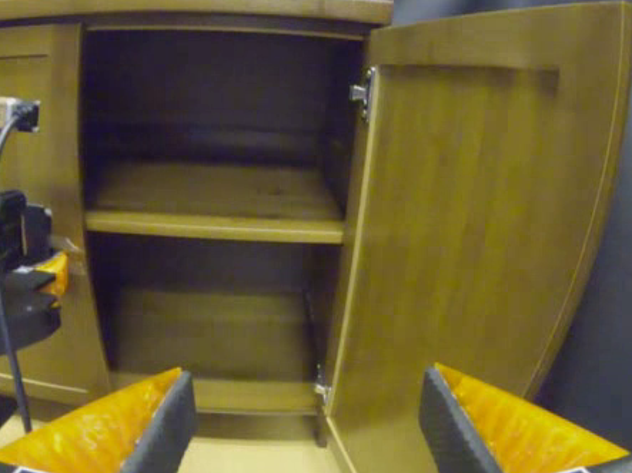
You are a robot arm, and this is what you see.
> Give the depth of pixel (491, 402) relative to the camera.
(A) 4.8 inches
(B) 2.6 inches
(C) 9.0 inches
A
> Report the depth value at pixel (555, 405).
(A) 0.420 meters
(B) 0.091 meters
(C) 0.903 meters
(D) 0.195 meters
C
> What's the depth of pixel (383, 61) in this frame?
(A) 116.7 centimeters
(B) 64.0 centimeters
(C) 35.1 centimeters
C
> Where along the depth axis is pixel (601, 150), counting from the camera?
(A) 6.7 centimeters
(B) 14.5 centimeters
B
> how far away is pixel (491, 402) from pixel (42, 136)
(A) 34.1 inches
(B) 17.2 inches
B
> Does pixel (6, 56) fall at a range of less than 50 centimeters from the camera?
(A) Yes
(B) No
A
